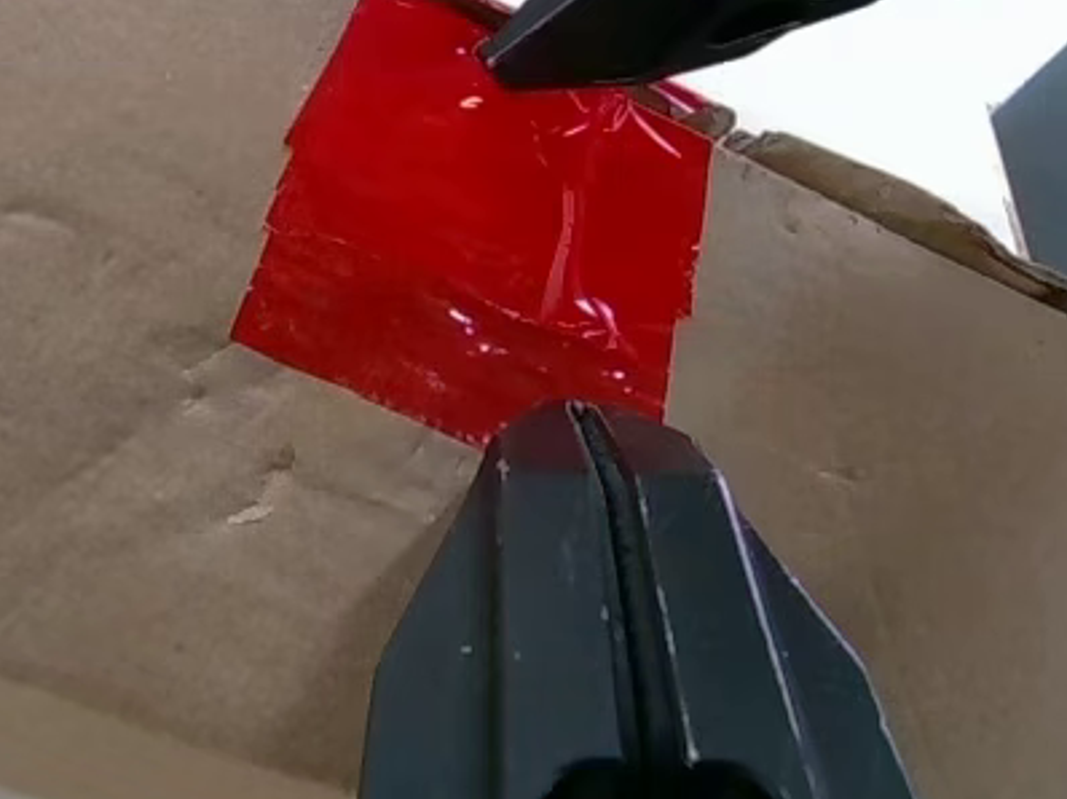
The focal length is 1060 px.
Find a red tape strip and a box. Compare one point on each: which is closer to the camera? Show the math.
Red tape strip: pixel (483, 248), depth: about 11.7 cm
Box: pixel (84, 374), depth: about 9.3 cm
Depths: 9.3 < 11.7
Answer: box
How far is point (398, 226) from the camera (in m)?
0.114
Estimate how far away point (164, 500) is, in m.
0.090
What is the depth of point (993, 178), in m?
0.292
